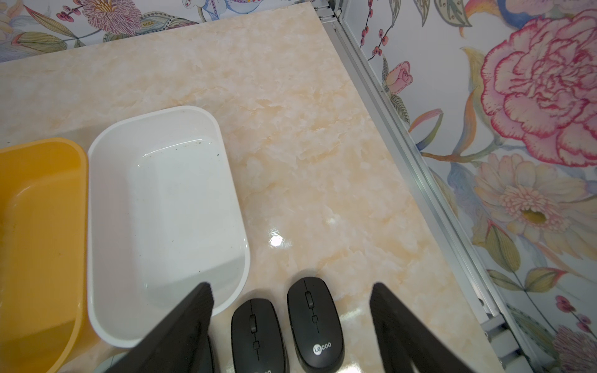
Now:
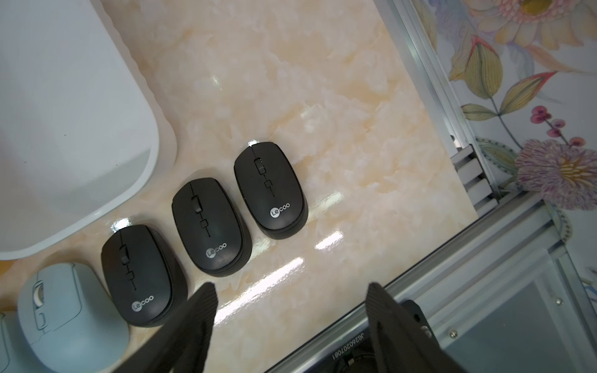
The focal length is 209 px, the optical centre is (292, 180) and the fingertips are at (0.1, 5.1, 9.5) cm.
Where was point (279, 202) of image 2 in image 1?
[322, 339]
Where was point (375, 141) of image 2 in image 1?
[407, 294]
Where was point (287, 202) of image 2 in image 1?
[329, 341]
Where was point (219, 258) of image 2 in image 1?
out of view
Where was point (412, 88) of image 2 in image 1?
[438, 251]
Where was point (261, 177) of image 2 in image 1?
[310, 311]
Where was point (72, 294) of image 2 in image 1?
out of view
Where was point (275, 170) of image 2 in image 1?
[321, 307]
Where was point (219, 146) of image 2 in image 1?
[277, 271]
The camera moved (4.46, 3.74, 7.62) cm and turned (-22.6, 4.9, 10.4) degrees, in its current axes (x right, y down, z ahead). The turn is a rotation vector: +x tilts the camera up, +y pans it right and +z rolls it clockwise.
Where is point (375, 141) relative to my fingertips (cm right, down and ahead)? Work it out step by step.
Same point in image 1: (407, 294)
Lens distortion: small, but non-square pixels can throw off triangulation
Estimated depth ≈ 24.8 cm
Right of the camera ≈ 9.8 cm
Down from the camera ≈ -4.3 cm
From the fingertips = (right, down, depth) − fingertips = (9.8, -4.3, 24.8) − (0.1, 5.1, 9.5) = (9.7, -9.4, 15.3) cm
Between the fingers? no
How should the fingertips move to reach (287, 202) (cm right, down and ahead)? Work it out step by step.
Same point in image 1: (329, 341)
Lens distortion: small
With the camera's turn undone = (329, 341) rotated by (22.6, -4.9, -10.4) degrees = (322, 229)
Parallax in x = 322 − 287 = 35 px
Pixels from centre = 322 − 292 = 30 px
Depth = (focal length × move right − pixels from centre × move ahead) ÷ parallax = (209 × 4.46 − 30 × 7.62) ÷ 35 = (932.14 − 228.6) ÷ 35 = 703.54 ÷ 35 = 20.1 cm
Right of the camera ≈ -0.5 cm
Down from the camera ≈ 1.9 cm
From the fingertips = (right, down, depth) − fingertips = (-0.5, 1.9, 20.1) − (0.1, 5.1, 9.5) = (-0.6, -3.2, 10.6) cm
Between the fingers? no
